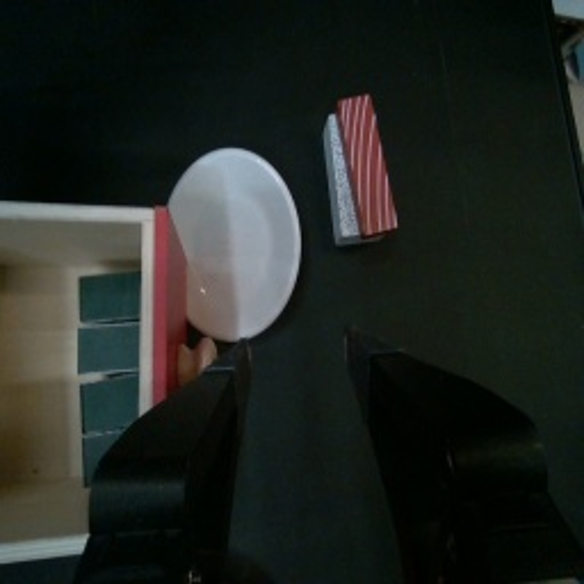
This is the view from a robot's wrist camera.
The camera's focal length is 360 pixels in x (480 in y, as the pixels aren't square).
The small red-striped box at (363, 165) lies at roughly 253mm from the camera.
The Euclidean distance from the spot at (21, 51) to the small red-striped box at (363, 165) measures 263mm.
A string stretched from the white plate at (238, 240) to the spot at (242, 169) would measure 39mm.
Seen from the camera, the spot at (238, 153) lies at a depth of 265mm.
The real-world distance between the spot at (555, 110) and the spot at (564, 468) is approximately 231mm.
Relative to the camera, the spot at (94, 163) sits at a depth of 265mm.
